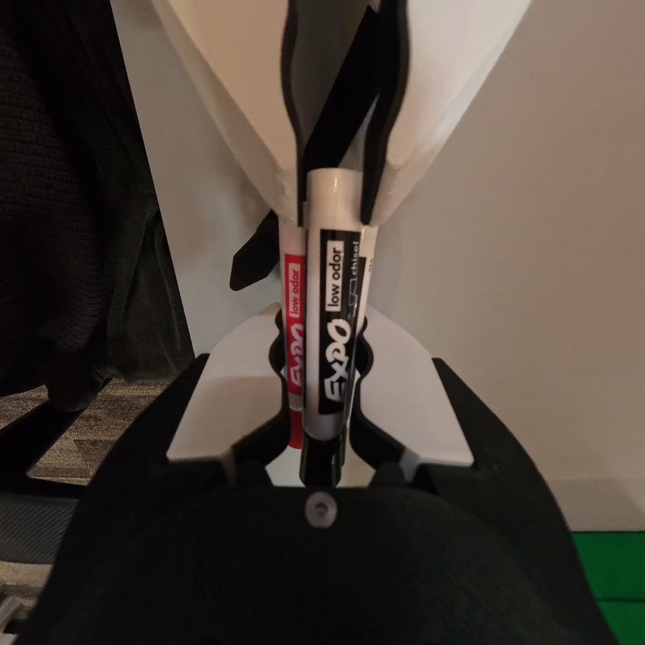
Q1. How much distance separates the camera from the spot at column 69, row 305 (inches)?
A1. 8.9

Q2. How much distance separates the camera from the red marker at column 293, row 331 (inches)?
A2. 4.4

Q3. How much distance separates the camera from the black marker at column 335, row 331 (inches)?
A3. 3.8

